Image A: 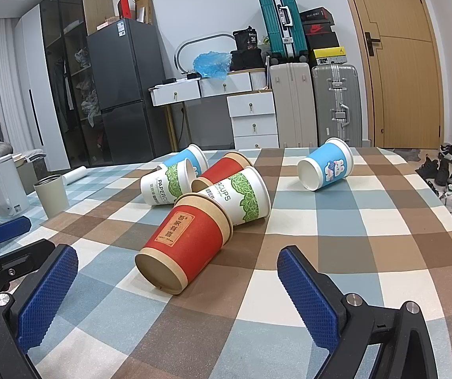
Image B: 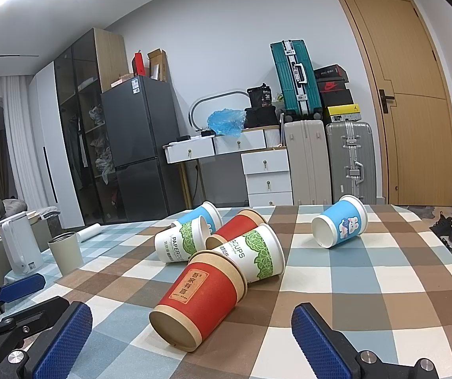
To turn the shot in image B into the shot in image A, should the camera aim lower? Yes
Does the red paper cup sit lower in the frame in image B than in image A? Yes
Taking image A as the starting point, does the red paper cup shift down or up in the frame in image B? Down
